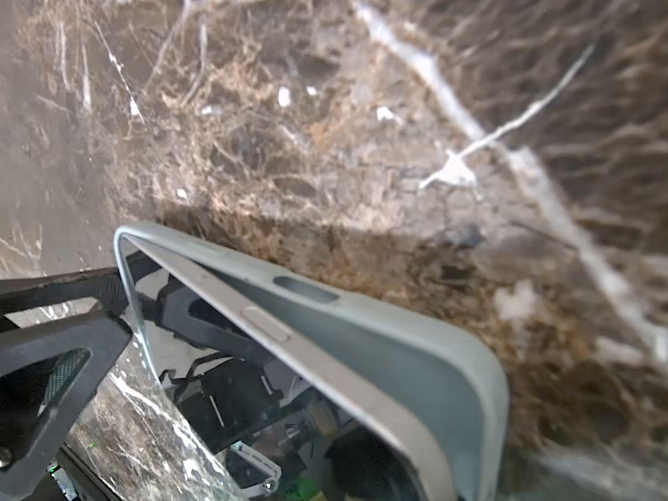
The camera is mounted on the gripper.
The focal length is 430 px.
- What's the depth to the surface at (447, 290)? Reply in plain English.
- Roughly 0.088 m from the viewpoint.
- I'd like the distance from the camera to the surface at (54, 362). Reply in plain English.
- 0.181 m from the camera.
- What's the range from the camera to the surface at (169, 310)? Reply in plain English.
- It's 0.157 m away.
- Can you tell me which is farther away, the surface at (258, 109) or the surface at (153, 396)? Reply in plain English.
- The surface at (153, 396) is further away.
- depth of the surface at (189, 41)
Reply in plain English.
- Somewhere near 0.120 m.
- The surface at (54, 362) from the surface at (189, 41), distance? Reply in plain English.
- About 0.138 m.
